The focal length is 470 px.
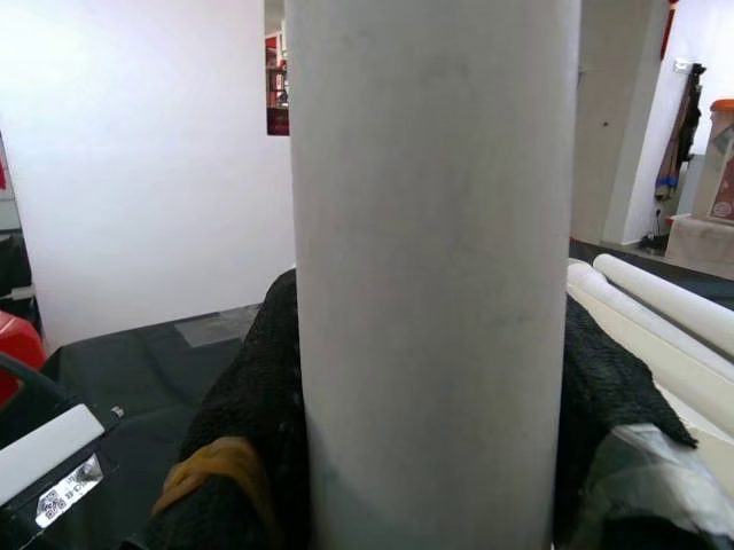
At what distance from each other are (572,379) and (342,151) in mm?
42

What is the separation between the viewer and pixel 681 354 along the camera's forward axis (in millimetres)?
377

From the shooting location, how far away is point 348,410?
0.06 m

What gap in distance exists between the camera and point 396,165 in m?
0.05

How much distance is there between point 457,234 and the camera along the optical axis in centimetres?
5.2

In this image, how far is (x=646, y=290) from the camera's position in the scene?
468 mm

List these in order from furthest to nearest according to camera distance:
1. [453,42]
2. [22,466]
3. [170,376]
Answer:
[170,376] > [22,466] > [453,42]

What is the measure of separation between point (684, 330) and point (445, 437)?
45.4cm

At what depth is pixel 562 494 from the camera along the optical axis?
62mm

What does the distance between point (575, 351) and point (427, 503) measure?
0.03 metres

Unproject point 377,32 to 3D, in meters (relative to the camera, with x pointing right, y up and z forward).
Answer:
(0.001, 0.026, 0.052)

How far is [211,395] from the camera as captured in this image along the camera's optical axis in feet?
0.20

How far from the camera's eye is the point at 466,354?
0.05 m

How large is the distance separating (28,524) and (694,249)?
1248 millimetres

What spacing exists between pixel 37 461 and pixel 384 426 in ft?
0.42

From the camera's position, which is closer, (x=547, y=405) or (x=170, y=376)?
(x=547, y=405)

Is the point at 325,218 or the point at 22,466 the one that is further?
the point at 22,466

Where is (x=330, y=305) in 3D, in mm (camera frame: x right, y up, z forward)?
(-4, -5, 55)

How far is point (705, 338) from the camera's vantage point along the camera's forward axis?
1.282ft

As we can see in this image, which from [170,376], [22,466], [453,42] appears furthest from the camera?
[170,376]

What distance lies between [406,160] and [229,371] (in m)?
0.04

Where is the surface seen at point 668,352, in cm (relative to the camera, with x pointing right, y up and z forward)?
(24.8, -7.2, 38.4)
